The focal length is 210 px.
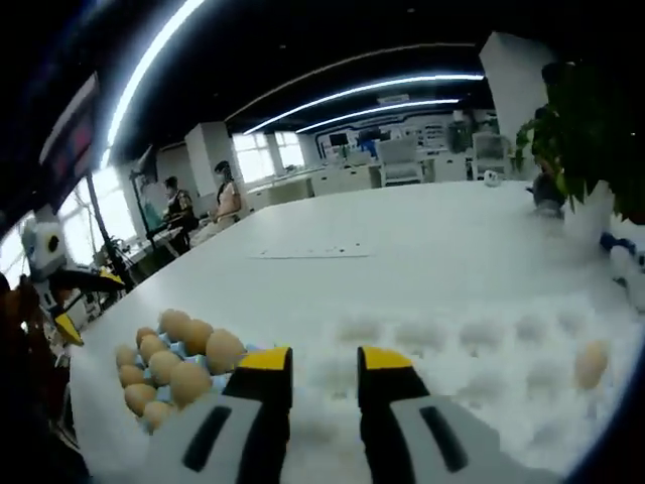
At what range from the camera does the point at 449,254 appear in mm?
286

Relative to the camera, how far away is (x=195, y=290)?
15.27 inches

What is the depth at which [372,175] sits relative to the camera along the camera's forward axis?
240.8 centimetres

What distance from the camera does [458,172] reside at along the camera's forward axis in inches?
73.16

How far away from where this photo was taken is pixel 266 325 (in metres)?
0.249

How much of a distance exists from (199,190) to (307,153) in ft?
11.395

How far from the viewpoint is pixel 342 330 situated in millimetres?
179

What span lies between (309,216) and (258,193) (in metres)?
2.706

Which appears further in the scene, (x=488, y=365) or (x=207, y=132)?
(x=207, y=132)

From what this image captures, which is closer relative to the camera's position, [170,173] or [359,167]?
[359,167]

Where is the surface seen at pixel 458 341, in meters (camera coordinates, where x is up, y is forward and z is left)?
(-0.069, 0.126, -0.100)

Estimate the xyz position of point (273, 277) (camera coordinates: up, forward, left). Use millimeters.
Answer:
(-50, 363, 91)

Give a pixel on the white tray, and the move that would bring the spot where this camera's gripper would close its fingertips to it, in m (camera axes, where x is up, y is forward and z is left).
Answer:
(473, 377), offset (-0.028, -0.034, -0.085)

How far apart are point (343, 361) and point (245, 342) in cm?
14.1

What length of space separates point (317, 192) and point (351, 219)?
2270mm

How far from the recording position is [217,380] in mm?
135

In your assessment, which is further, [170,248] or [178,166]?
[178,166]

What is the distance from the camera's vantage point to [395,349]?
0.464ft
